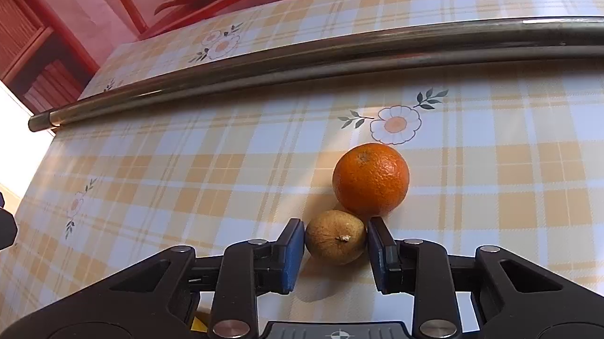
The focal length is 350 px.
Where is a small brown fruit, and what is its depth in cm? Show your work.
Pixel: (334, 236)
Opposite edges: (327, 262), (343, 211)
Span in pixels = sqrt((343 - 327)^2 + (262 - 211)^2) = 53 px
Real span ≈ 2.2 cm
Distance = focal length * real span / span in pixels = 350 * 2.2 / 53 = 14.5 cm
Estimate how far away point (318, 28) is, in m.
0.33
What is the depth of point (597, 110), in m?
0.17
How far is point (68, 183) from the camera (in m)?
0.34
